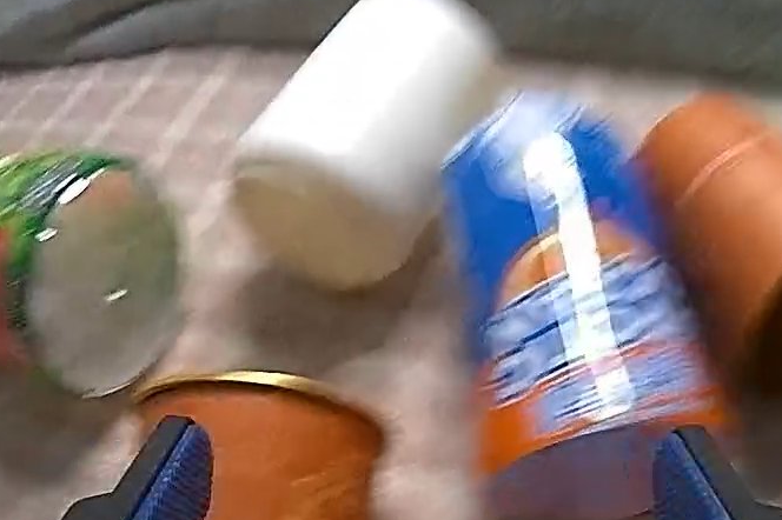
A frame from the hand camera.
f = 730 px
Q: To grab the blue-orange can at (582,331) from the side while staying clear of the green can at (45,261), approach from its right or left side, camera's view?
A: right
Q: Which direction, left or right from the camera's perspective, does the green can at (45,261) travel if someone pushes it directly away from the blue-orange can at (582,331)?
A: left
